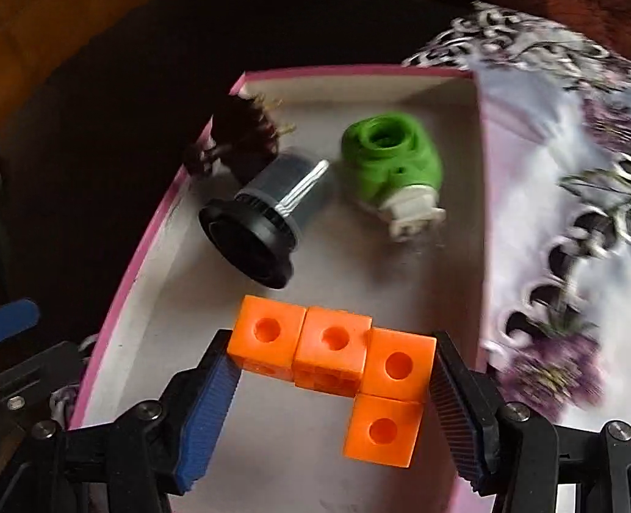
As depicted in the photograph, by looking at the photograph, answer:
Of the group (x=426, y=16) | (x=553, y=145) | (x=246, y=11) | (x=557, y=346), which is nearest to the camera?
(x=557, y=346)

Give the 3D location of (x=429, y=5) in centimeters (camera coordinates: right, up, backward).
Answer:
(12.5, 27.8, -33.6)

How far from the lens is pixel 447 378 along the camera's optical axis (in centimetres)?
9.3

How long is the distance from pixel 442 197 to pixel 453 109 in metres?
0.081

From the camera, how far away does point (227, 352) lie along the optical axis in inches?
4.25

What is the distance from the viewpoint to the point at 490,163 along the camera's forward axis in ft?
0.716

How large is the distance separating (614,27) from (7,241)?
0.824m

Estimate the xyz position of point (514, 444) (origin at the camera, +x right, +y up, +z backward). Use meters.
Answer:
(0.044, -0.043, -0.067)

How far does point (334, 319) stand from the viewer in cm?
10.9

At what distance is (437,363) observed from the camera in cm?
10.2

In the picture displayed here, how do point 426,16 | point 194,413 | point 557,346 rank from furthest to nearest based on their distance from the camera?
1. point 426,16
2. point 557,346
3. point 194,413

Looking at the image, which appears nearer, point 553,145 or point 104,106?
point 553,145

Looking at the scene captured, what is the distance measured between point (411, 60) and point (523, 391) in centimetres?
27.2

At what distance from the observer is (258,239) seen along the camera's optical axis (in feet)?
0.564

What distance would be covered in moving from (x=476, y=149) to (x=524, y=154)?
1.81 inches

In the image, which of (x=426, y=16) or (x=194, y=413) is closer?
(x=194, y=413)

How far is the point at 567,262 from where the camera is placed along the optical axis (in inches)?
6.96

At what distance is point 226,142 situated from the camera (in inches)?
8.59

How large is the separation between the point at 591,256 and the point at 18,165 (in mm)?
632

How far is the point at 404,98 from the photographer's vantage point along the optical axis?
25.4 centimetres

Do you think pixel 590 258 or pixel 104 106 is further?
pixel 104 106

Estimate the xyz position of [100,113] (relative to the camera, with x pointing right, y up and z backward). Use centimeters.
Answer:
(-26.5, 17.0, -38.0)

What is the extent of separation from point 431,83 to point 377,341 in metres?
0.208
